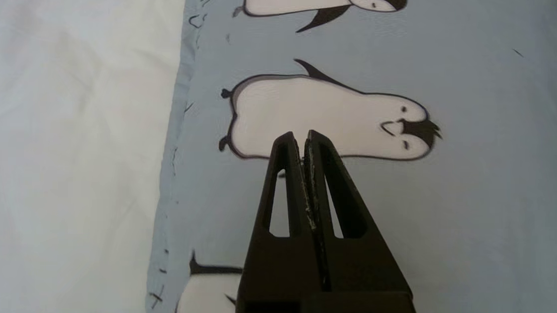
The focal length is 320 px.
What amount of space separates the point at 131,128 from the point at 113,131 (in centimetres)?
1.8

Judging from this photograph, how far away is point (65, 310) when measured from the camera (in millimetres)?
262

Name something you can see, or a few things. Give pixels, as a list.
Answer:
- pillow (458, 213)

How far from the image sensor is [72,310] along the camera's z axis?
0.262m

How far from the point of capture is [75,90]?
1.146 feet

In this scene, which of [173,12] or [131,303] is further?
[173,12]

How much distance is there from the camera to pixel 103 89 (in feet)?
1.160

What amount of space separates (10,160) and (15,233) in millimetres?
74

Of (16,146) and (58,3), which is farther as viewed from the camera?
(58,3)

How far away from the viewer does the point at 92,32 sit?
386 millimetres

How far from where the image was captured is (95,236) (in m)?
0.288

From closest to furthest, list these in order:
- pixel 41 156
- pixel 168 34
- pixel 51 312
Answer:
pixel 51 312 → pixel 41 156 → pixel 168 34

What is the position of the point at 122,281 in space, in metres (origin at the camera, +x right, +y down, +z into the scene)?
(-0.134, 0.107, 0.274)

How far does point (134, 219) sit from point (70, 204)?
6.2cm

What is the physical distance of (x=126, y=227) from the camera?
29.4 centimetres

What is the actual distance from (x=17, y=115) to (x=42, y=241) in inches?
5.55

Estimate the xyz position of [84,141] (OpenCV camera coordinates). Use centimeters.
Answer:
(-19.8, -1.5, 32.6)

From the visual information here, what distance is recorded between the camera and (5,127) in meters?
0.323
